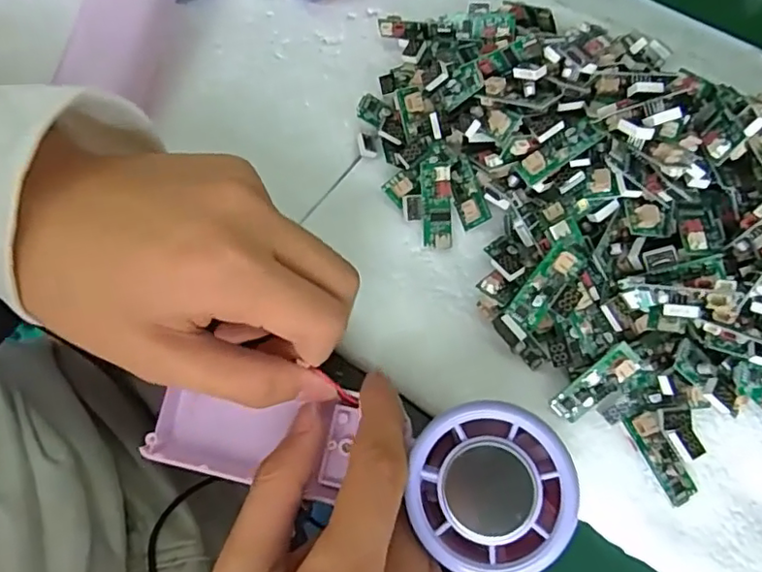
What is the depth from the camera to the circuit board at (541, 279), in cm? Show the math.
Edges: (579, 244), (515, 322)
Physical size across the view ≈ 4.2 cm
Size in pixels = √((579 - 515)² + (322 - 244)²) = 101 px
Focal length ≈ 590 px
Depth = focal length · physical size / size in pixels = 590 · 4.2 / 101 = 24.5 cm
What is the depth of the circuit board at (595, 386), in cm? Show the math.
Edges: (558, 416), (634, 351)
Physical size across the view ≈ 4.1 cm
Size in pixels = √((634 - 558)² + (416 - 351)²) = 100 px
Depth = focal length · physical size / size in pixels = 590 · 4.1 / 100 = 24.2 cm
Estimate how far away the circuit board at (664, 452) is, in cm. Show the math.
Edges: (638, 412), (687, 501)
Physical size across the view ≈ 4.1 cm
Size in pixels = √((687 - 638)² + (501 - 412)²) = 102 px
Depth = focal length · physical size / size in pixels = 590 · 4.1 / 102 = 23.7 cm
